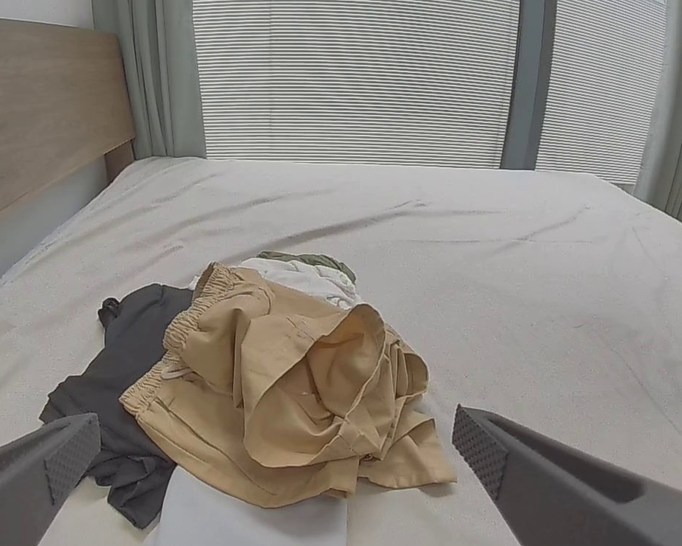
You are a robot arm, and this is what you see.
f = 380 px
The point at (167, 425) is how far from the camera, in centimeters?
approximately 33.2cm
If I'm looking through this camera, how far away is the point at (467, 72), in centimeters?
approximately 147.4cm
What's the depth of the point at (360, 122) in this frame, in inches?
approximately 59.0in
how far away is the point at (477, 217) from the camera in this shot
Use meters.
approximately 0.974m
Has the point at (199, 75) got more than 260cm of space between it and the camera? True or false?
false
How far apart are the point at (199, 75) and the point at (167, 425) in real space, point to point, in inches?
approximately 53.9in
